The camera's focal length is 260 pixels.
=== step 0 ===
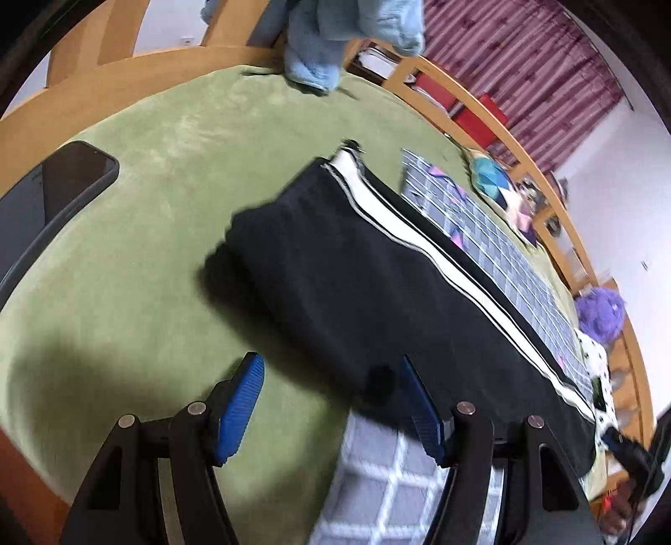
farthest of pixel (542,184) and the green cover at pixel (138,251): pixel (542,184)
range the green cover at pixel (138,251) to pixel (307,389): 12.1 cm
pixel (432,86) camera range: 141.6 cm
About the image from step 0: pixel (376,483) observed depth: 11.7 cm
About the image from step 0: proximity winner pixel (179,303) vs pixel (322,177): pixel (179,303)
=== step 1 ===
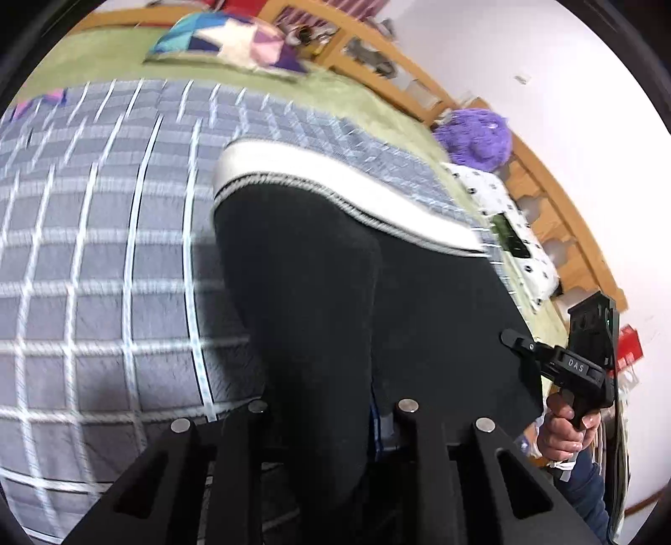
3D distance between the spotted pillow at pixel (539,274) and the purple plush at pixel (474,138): 68.8 cm
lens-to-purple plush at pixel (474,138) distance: 90.3 cm
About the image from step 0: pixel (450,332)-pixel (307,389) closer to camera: pixel (307,389)
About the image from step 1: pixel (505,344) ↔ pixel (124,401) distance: 30.5 cm
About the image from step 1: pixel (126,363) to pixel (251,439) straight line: 9.3 cm
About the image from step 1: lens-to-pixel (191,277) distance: 14.5 cm
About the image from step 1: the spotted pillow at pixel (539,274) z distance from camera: 67.1 cm
